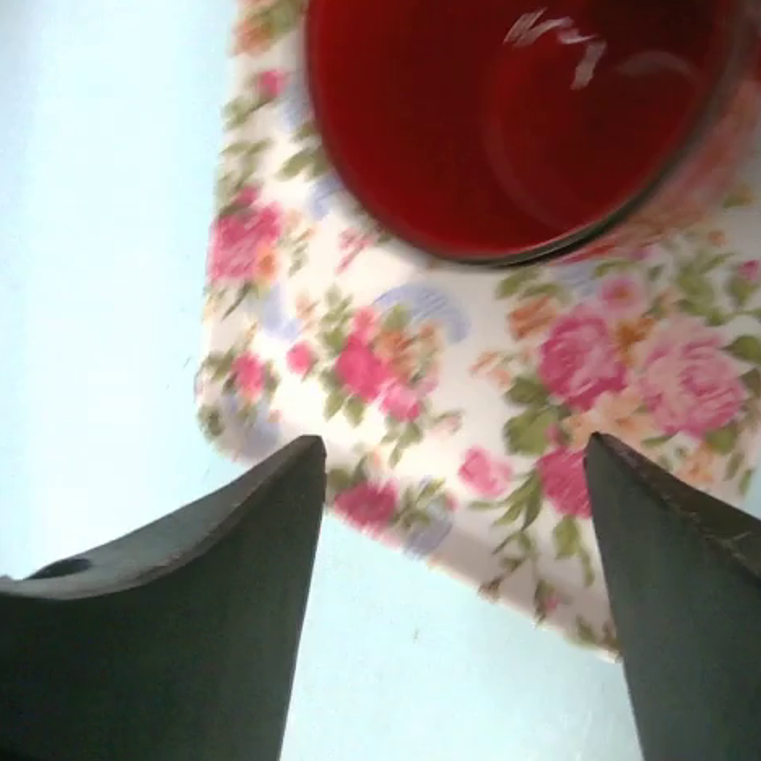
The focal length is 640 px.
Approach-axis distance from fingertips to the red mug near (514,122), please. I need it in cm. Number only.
10.2

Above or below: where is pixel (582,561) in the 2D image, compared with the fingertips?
below

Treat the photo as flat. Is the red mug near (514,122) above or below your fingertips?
above

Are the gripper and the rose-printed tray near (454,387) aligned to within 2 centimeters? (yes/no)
no

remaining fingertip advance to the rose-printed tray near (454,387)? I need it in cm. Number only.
5.8

